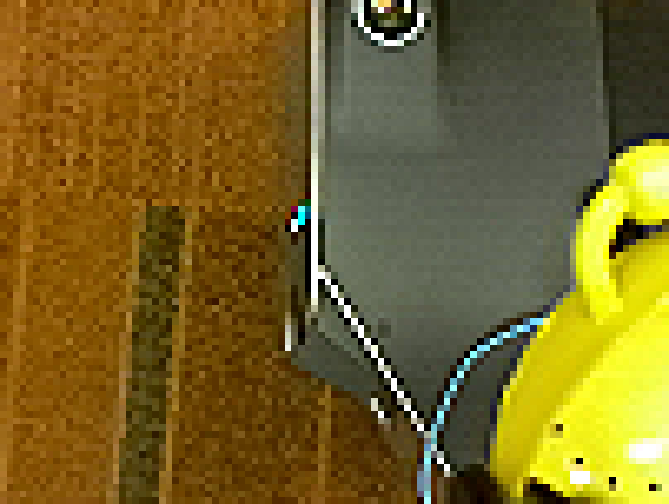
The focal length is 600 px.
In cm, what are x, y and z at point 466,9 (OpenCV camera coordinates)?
(10.2, -18.6, 44.9)

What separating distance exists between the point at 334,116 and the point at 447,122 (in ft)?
0.278

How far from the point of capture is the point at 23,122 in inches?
27.73

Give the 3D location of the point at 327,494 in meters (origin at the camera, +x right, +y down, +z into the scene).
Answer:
(-0.006, 0.296, 0.748)

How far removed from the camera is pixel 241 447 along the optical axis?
29.00 inches

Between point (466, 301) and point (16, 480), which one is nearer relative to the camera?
point (466, 301)

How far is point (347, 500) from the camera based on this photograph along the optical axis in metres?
0.750

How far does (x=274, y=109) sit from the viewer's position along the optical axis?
719mm

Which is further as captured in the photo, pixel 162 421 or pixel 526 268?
pixel 162 421

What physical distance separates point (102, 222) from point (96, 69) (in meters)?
0.175

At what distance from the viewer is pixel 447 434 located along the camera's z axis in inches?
15.57

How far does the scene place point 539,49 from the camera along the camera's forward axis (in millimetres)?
452

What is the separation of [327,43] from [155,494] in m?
0.562

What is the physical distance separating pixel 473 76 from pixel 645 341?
33.3 centimetres

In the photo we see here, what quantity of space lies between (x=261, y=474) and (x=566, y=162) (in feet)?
1.697

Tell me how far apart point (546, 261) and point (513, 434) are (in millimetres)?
310

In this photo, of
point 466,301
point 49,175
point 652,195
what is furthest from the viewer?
point 49,175

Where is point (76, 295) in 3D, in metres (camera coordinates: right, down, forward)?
(-0.293, 0.049, 0.715)

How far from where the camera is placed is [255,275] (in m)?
0.727

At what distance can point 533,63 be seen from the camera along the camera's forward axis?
45.1 centimetres

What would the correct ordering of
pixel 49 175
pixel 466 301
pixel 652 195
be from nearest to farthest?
1. pixel 652 195
2. pixel 466 301
3. pixel 49 175

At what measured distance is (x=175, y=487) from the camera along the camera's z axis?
0.733m
